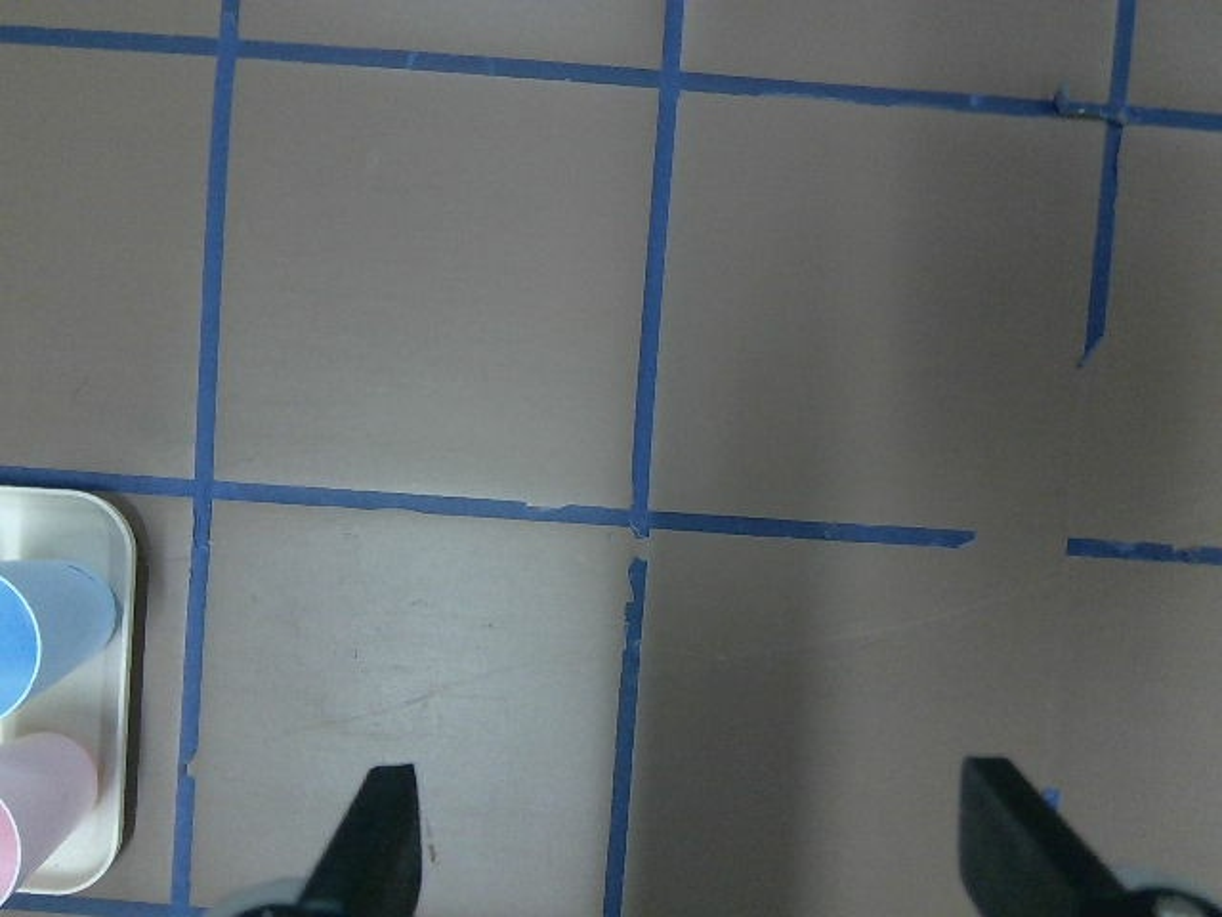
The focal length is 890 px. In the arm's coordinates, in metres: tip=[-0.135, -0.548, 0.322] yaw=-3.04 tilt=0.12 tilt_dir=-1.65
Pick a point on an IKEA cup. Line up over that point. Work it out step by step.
IKEA cup: at (58, 610)
Spot straight below the gripper: (632, 571)
Error right in the picture: about -0.275 m
Error up in the picture: about -0.006 m
Picture right, in the arm's axes = (cos(yaw), sin(yaw)) = (cos(-3.04), sin(-3.04)) = (-0.995, -0.101)
Picture up, in the arm's axes = (-sin(yaw), cos(yaw)) = (0.101, -0.995)
Move = error right * picture right + error up * picture up = -0.275 * (-0.995, -0.101) + (-0.006) * (0.101, -0.995) = (0.273, 0.034) m
Target = tip + move = (-0.135, -0.548) + (0.273, 0.034) = (0.138, -0.514) m
Distance to move = sqrt(0.273^2 + 0.034^2) = 0.275 m
Lined up before the move (within 0.02 m)? 0.275 >= 0.02, so no
